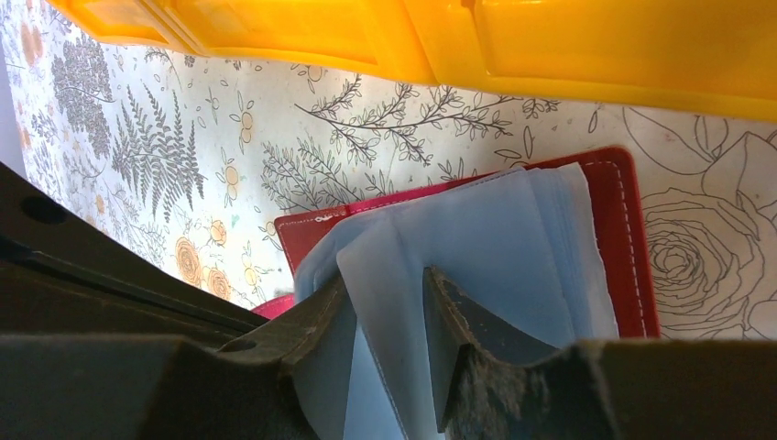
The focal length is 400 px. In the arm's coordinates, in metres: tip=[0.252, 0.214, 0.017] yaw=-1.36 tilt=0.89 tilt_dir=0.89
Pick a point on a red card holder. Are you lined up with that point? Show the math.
Red card holder: pixel (606, 162)
Going straight down, the gripper lands at: (412, 263)
Error right in the picture ~ 0.067 m
Error up in the picture ~ 0.044 m
Picture right, in the arm's axes = (cos(yaw), sin(yaw)) = (cos(-1.36), sin(-1.36)) = (0.209, -0.978)
Picture up, in the arm's axes = (-sin(yaw), cos(yaw)) = (0.978, 0.209)
Move = error right * picture right + error up * picture up = 0.067 * (0.209, -0.978) + 0.044 * (0.978, 0.209) = (0.057, -0.056) m
Target = tip + move = (0.252, 0.214) + (0.057, -0.056) = (0.309, 0.158) m
Distance to move = sqrt(0.057**2 + (-0.056)**2) = 0.080 m
Lined up (within 0.02 m)? 0.080 >= 0.02, so no
